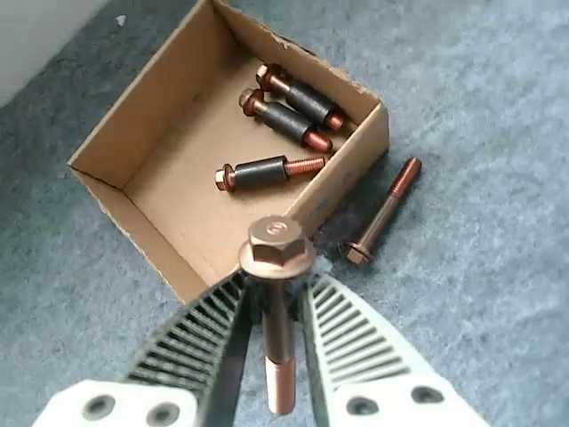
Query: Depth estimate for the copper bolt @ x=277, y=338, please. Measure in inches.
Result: 4.9 inches.
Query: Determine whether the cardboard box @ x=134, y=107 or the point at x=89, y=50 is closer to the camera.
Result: The cardboard box @ x=134, y=107.
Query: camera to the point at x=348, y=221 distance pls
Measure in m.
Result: 0.254 metres.
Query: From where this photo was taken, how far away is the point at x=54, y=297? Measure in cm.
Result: 31.4 centimetres.
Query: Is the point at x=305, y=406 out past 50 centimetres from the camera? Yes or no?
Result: No.
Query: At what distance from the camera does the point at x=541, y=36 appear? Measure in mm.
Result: 241 millimetres.
